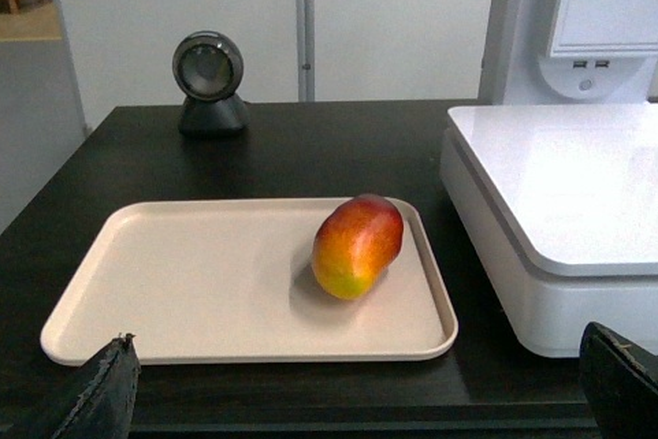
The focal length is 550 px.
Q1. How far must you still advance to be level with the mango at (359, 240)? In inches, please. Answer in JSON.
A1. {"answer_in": 11.0}

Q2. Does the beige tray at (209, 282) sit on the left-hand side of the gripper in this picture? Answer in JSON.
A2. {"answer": true}

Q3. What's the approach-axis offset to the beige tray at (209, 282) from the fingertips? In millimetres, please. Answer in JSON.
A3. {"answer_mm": 301}

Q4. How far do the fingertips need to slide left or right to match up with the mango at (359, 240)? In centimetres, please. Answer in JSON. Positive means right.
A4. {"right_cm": 3.3}

